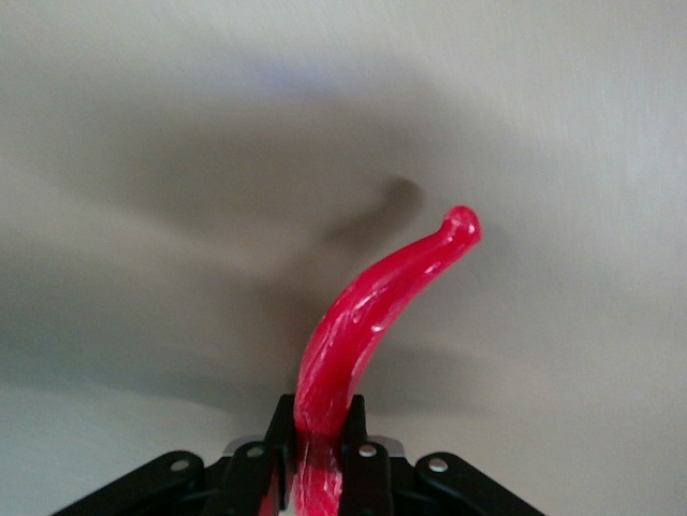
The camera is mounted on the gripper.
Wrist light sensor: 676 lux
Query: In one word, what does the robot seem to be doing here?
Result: Grasping
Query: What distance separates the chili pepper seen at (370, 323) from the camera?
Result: About 5.0 in from the camera.
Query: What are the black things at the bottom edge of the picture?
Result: The gripper's fingers
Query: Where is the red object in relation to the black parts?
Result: The red object is between the two black gripper fingers.
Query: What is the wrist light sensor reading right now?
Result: The wrist light sensor reads 676 lux.
